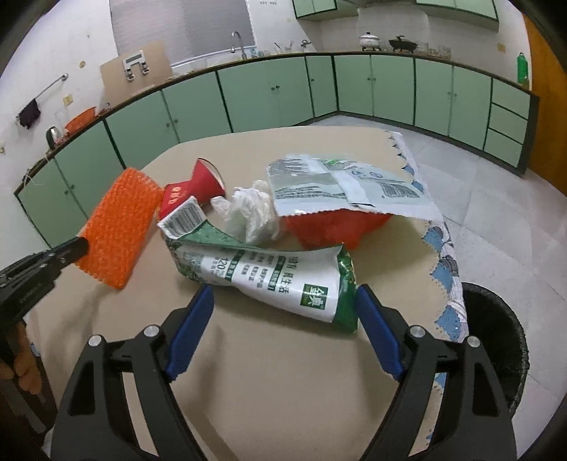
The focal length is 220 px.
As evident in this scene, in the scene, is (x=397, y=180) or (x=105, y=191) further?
(x=105, y=191)

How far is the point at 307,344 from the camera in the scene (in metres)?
0.117

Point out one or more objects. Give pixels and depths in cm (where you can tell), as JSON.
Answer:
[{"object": "black bin", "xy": [496, 340]}, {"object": "grey printed packet", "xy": [340, 184], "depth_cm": 13.6}, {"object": "red paper cup", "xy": [193, 186], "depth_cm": 21.4}, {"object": "beige table", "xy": [283, 372], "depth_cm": 10.6}, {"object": "crumpled white bag", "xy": [251, 209], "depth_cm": 16.4}, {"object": "orange net", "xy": [337, 227]}]

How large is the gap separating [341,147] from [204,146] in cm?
29.1

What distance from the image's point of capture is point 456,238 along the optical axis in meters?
0.723

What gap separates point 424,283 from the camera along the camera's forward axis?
0.126m

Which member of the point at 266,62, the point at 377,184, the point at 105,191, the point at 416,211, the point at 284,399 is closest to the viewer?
the point at 284,399

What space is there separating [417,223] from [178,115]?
156.9 cm

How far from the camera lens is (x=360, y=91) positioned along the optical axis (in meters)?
1.784

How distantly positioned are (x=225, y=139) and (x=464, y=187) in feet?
4.277

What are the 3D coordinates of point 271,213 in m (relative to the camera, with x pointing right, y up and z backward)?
(-0.011, 0.015, -0.171)

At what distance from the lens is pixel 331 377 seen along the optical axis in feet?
0.326

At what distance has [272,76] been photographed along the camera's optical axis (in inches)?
58.41

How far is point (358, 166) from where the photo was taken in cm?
18.3

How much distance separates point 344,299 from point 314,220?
56 mm

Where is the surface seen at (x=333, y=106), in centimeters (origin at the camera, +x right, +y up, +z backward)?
(54.3, 140.5, -209.0)

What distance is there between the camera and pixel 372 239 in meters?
0.165

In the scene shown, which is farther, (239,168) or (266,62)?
(266,62)
